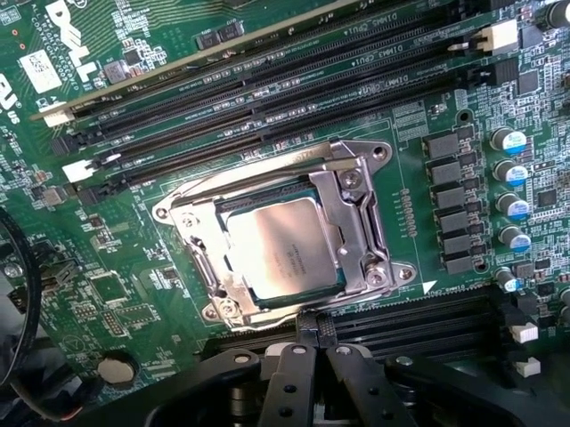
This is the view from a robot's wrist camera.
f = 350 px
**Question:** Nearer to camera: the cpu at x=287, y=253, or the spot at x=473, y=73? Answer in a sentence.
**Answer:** Of the cpu at x=287, y=253 and the spot at x=473, y=73, the camera is closer to the spot at x=473, y=73.

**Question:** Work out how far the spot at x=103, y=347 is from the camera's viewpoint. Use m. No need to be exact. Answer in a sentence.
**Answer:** Along the camera's viewing axis, the spot at x=103, y=347 is 0.19 metres out.

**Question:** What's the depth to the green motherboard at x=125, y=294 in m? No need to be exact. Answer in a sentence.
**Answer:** Relative to the camera, the green motherboard at x=125, y=294 sits at a depth of 0.18 metres.

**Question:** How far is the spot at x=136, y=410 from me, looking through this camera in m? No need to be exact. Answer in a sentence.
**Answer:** The spot at x=136, y=410 lies at roughly 0.08 metres from the camera.

